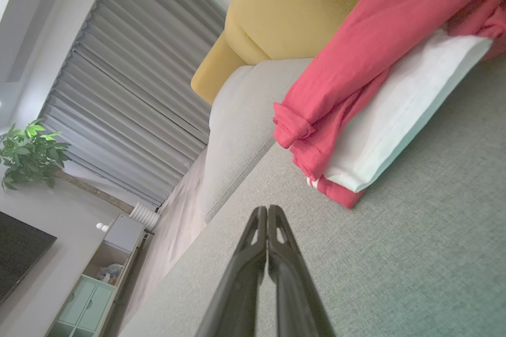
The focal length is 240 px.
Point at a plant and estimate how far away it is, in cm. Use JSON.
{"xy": [29, 155], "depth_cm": 255.0}
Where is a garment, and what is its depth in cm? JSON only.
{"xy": [364, 98], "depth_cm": 18.0}
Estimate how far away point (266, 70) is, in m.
1.014
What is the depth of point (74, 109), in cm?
320.7
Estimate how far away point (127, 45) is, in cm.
297.5
